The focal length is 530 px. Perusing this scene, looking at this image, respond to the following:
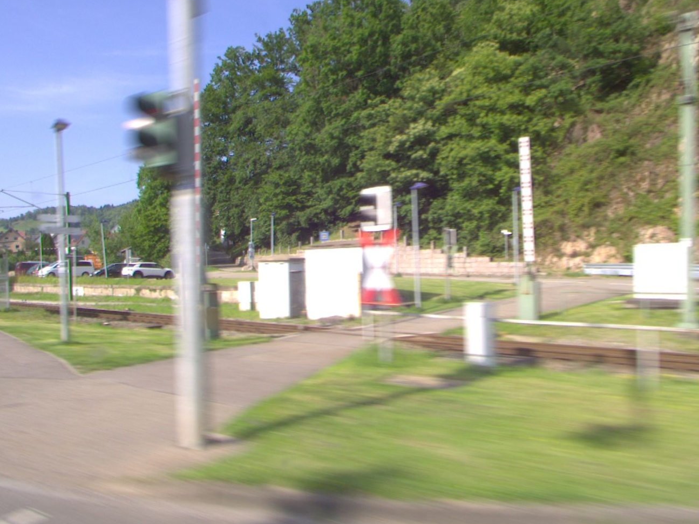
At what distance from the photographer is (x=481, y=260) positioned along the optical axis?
126 feet

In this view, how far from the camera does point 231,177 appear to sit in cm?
7952

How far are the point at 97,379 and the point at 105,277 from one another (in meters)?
40.0

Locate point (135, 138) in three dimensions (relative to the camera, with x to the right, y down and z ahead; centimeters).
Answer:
(-174, -96, 439)

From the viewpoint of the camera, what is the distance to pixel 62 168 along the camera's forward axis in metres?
11.0

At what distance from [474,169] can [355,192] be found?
612 inches

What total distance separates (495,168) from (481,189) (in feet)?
6.29

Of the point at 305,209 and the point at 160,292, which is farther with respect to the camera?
the point at 305,209

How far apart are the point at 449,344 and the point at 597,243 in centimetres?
2771

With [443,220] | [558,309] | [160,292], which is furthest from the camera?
[443,220]

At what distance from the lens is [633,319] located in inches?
580

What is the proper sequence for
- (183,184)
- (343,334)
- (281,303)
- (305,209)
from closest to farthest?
(183,184) → (343,334) → (281,303) → (305,209)

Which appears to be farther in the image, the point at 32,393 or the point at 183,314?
the point at 32,393

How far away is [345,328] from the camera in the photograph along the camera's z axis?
1730 centimetres

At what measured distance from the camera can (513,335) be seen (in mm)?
15086

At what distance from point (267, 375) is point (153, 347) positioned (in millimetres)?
4118

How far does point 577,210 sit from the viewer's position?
3766 centimetres

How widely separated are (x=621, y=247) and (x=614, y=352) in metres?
25.3

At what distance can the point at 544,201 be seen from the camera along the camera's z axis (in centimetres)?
3881

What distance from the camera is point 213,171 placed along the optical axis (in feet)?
263

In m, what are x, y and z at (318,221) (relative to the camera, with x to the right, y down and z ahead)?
(-3.56, -4.55, 62.69)

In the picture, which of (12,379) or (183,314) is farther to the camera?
(12,379)

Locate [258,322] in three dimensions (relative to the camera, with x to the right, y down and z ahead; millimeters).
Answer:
(-3591, 2312, 20993)
